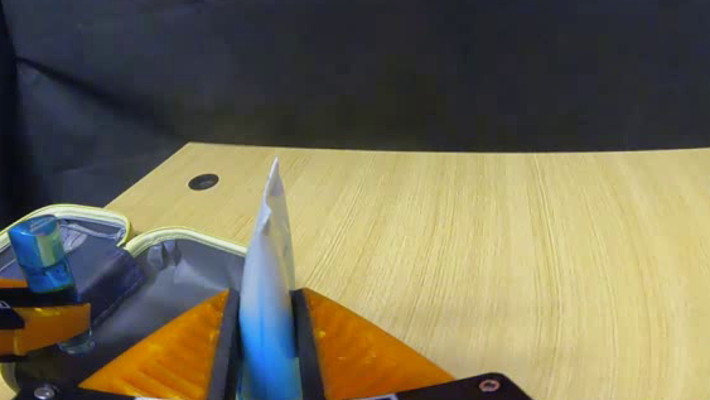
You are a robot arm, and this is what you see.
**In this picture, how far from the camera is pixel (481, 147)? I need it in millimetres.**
The camera is 601 mm from pixel (481, 147).

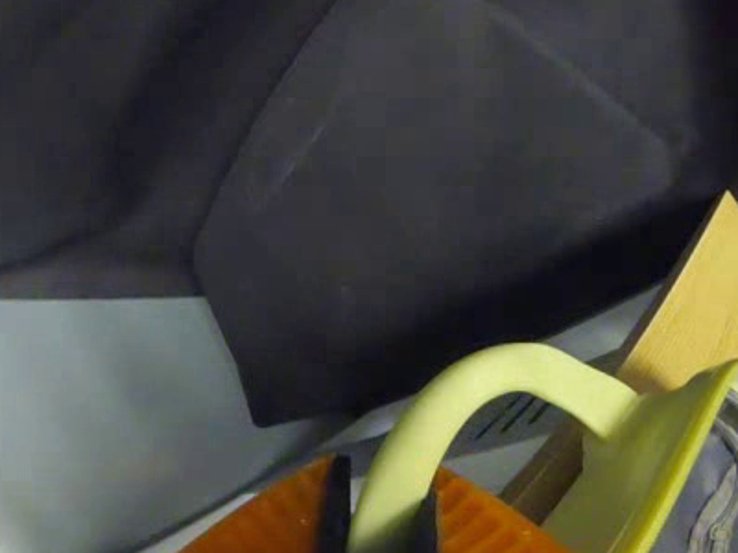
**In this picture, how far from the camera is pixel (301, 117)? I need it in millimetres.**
The camera is 660 mm from pixel (301, 117).

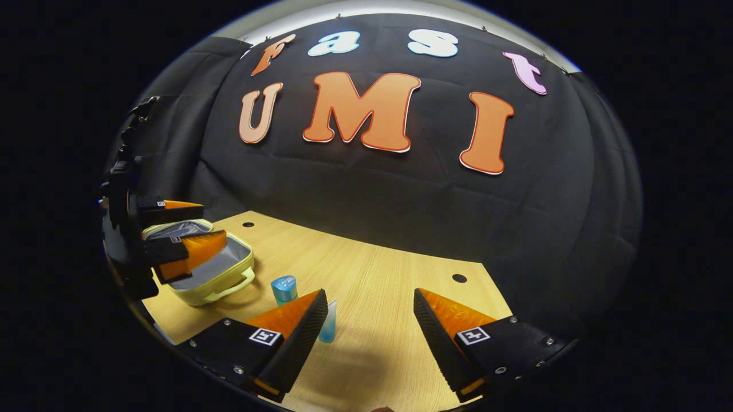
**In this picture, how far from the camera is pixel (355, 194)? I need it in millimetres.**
The camera is 603 mm from pixel (355, 194).

